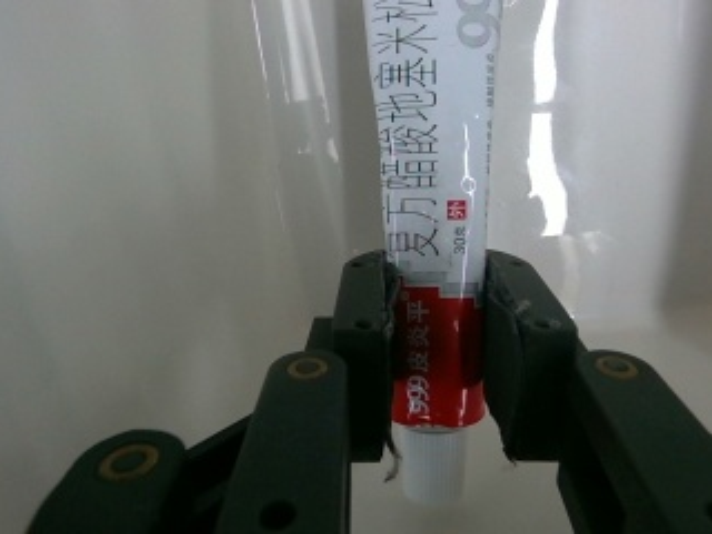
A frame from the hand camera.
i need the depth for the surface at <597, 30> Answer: 13.4 cm
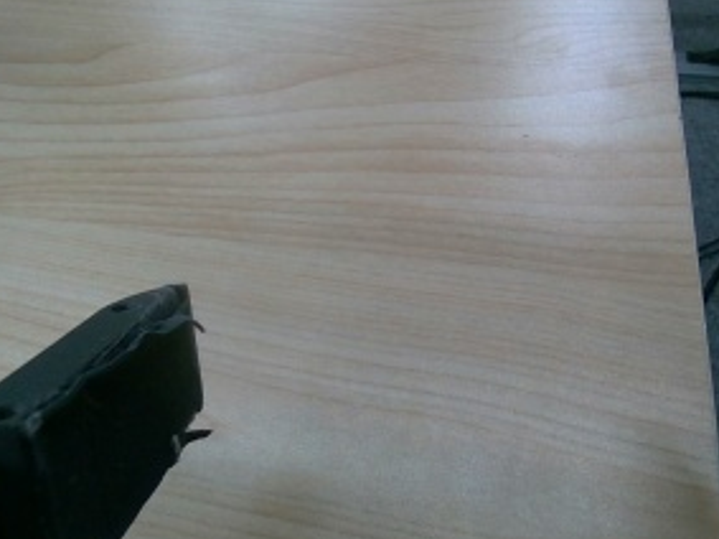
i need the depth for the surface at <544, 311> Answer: 12.4 cm
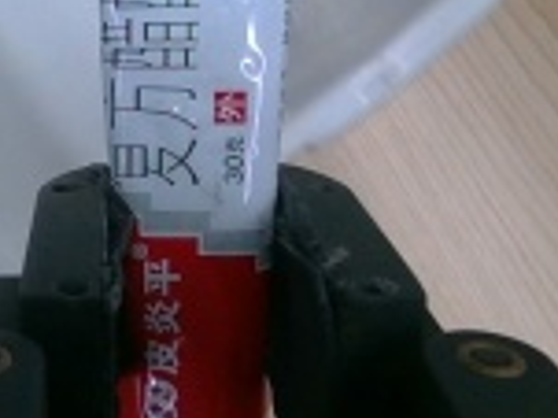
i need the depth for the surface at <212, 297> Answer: 9.0 cm
